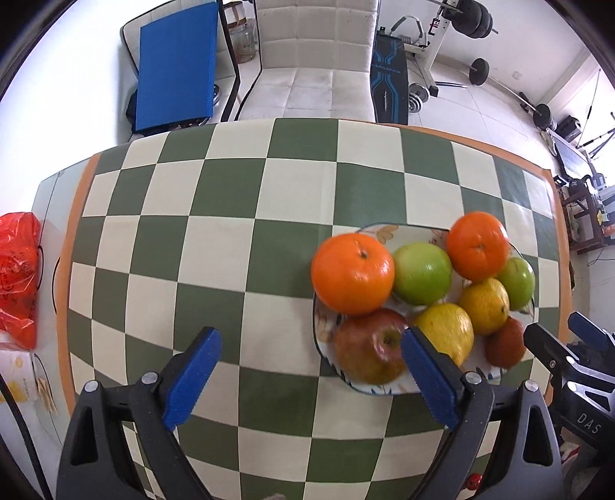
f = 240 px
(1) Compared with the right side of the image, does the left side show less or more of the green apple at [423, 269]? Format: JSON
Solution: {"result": "less"}
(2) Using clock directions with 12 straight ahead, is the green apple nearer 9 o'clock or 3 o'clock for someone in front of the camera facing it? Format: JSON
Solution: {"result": "9 o'clock"}
